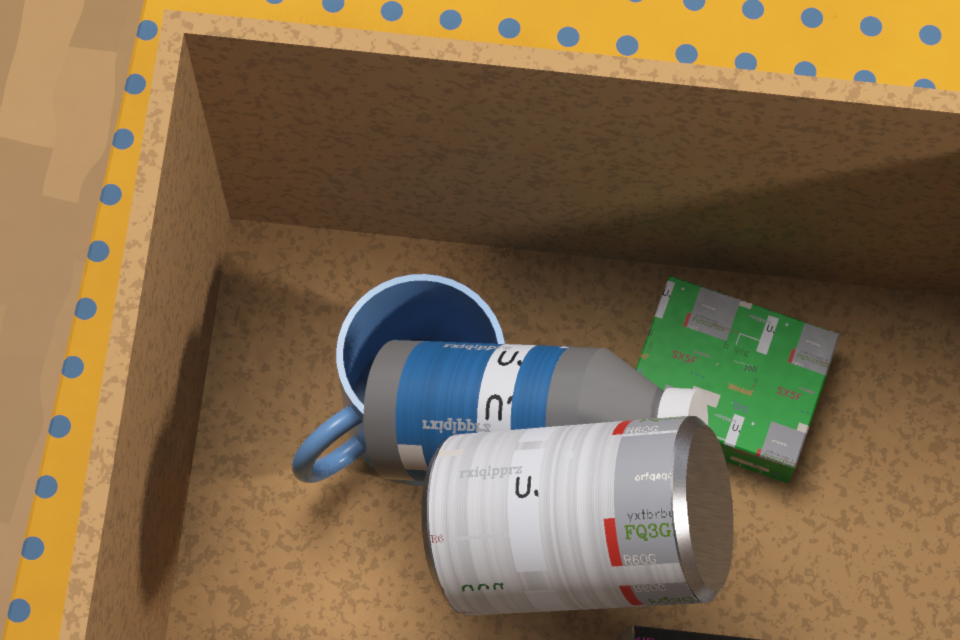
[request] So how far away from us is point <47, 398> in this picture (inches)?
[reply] 76.1 in
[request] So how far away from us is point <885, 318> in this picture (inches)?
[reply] 48.1 in
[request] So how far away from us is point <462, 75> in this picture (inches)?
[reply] 40.9 in
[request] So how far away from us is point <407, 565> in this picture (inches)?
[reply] 46.4 in
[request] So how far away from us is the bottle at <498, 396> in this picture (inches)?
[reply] 40.5 in
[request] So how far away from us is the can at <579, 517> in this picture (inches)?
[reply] 37.4 in
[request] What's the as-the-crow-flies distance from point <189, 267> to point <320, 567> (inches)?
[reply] 6.5 in
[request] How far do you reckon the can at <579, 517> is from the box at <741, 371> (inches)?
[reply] 10.0 in
